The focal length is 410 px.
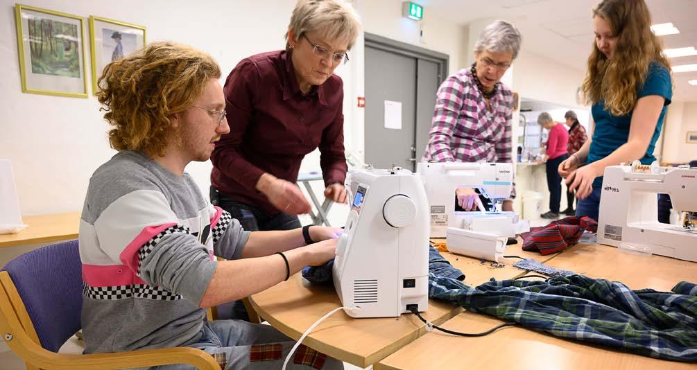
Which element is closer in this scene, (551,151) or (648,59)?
(648,59)

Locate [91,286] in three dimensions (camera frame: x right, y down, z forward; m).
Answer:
(-0.58, 0.23, 0.92)

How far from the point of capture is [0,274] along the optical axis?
3.03ft

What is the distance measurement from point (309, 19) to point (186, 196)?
2.37 ft

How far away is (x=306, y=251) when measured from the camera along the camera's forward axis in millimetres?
1015

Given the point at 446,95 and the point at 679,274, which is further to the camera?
the point at 446,95

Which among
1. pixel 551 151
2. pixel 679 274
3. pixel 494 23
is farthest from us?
pixel 551 151

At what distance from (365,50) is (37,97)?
286cm

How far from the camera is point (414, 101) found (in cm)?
494

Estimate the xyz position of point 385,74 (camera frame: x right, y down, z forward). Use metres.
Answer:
(0.41, -1.22, 4.52)

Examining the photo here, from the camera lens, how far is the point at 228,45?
3.11m

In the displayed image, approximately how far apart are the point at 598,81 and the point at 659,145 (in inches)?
610

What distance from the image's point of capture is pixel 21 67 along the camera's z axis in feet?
7.39

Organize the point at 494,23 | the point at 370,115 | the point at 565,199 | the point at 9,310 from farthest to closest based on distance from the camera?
the point at 565,199
the point at 370,115
the point at 494,23
the point at 9,310

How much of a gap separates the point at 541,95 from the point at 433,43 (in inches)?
130

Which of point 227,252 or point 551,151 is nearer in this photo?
point 227,252

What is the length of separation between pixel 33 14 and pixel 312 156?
2.16 meters

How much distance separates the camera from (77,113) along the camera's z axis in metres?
2.48

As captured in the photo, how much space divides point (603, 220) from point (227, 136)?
4.77 ft

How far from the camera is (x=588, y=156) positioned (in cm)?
192

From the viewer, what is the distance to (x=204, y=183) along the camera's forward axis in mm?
3049

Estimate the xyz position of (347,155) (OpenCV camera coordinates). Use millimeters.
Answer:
(-12, -266, 3686)

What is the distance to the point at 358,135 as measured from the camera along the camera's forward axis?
404 centimetres
